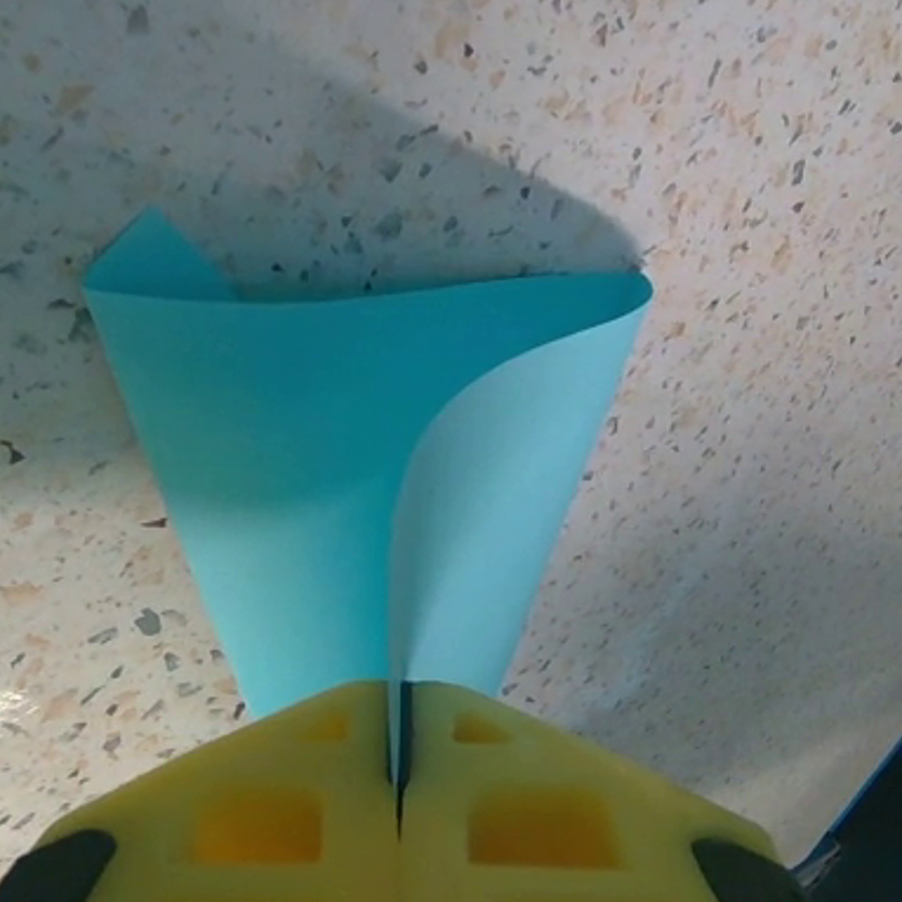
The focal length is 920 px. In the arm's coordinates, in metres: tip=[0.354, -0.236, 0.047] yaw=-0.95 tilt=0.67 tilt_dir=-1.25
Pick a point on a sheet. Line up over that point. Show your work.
Sheet: pixel (345, 443)
Where the gripper would land: (246, 546)
Gap right in the picture ≈ 0.015 m
Gap up in the picture ≈ 0.010 m
Picture right, in the arm's axes = (cos(yaw), sin(yaw)) = (cos(-0.95), sin(-0.95)) = (0.582, -0.813)
Picture up, in the arm's axes = (-sin(yaw), cos(yaw)) = (0.813, 0.582)
Move = gap right × picture right + gap up × picture up = 0.015 × (0.582, -0.813) + 0.010 × (0.813, 0.582) = (0.017, -0.006) m
Goal = tip + move = (0.354, -0.236) + (0.017, -0.006) = (0.371, -0.242) m
Length of the move = √(0.017² + (-0.006)²) = 0.018 m
Lined up before moving (within 0.02 m)? 0.018 < 0.02, so yes
